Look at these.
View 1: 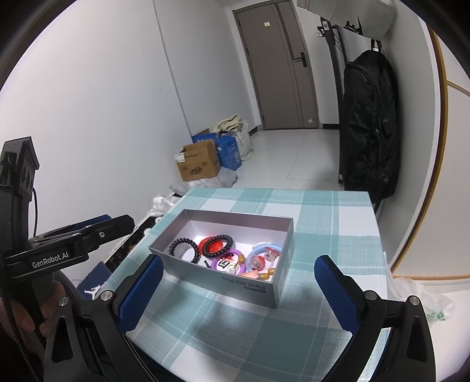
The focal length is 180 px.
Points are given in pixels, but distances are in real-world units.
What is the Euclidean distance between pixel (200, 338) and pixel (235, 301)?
Approximately 6.6 centimeters
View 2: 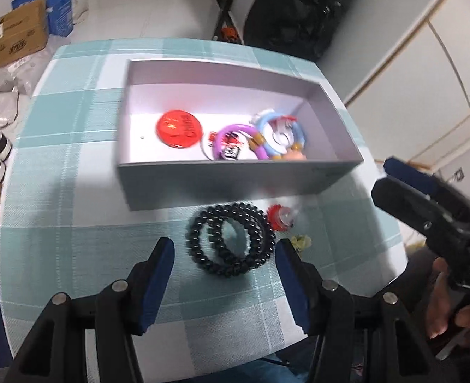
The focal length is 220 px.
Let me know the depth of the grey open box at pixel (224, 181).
Approximately 13.4 centimeters
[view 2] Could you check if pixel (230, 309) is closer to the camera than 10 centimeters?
No
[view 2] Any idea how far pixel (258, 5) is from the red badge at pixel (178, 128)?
Approximately 54.0 centimeters
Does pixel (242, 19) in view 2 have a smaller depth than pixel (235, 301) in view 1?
No
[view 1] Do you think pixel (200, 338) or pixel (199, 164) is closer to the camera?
Pixel (200, 338)
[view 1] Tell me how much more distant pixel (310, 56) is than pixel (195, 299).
Approximately 135.3 centimeters
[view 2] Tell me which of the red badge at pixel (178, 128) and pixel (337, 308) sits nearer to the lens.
Pixel (337, 308)
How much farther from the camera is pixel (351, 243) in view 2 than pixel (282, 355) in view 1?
6.5 centimeters
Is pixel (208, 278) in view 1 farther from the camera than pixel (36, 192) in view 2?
Yes
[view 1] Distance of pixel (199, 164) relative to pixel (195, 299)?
Approximately 107.4 centimeters
